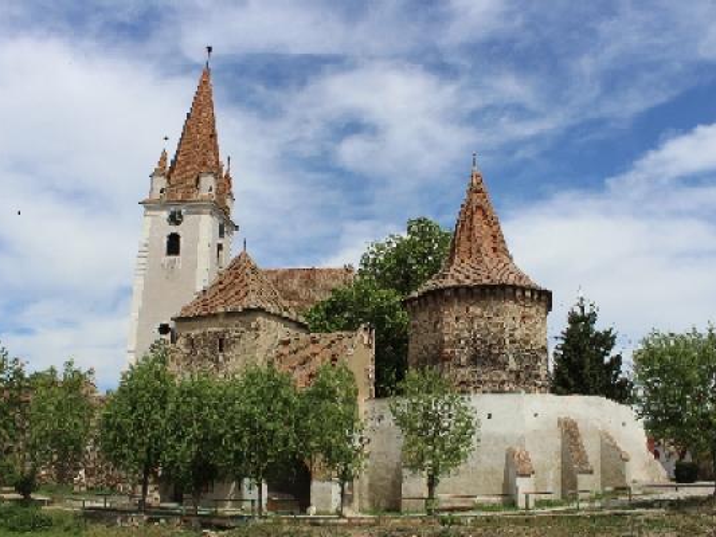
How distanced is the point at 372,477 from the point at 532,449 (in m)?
6.65

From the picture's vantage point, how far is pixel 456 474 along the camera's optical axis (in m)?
32.0

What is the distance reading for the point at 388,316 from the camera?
154 ft

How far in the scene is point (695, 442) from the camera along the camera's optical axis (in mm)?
29713

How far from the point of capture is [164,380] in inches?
1359

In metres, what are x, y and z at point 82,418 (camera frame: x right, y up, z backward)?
(-13.50, -7.34, -40.24)

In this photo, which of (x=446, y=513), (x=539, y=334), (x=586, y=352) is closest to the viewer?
(x=446, y=513)

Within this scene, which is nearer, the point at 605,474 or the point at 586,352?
the point at 605,474

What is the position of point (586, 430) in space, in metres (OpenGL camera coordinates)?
(9.29, -6.59, -33.68)

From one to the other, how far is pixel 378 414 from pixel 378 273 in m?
18.4

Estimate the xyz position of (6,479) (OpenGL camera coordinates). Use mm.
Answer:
(-16542, -9944, -38550)

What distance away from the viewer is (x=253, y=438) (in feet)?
99.1

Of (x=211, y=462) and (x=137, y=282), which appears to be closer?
(x=211, y=462)

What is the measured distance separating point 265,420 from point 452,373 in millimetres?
10341

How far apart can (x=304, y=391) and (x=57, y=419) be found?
1386 centimetres

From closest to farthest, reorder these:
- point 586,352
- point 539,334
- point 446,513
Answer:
point 446,513
point 539,334
point 586,352

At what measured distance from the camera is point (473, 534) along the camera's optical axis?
25.1 m

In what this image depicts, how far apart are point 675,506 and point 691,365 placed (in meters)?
5.09

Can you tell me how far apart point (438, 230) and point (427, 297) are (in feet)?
46.4

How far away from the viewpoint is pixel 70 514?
3211 centimetres

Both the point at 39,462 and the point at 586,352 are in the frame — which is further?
the point at 586,352

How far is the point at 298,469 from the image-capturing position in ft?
112

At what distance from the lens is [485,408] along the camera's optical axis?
32908mm
